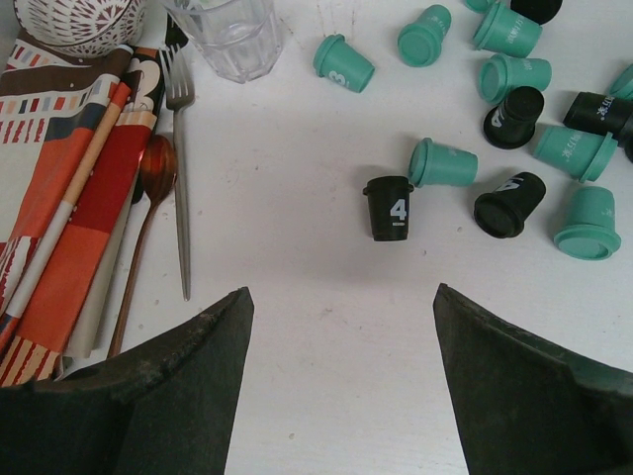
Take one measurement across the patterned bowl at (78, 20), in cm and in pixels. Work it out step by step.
Actual size: about 9.4 cm
Opposite edges: (25, 29), (141, 29)
Apparent size = 141 - 25 = 116 px
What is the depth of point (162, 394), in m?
0.072
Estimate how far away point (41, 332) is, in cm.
28.6
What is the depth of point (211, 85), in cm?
34.7
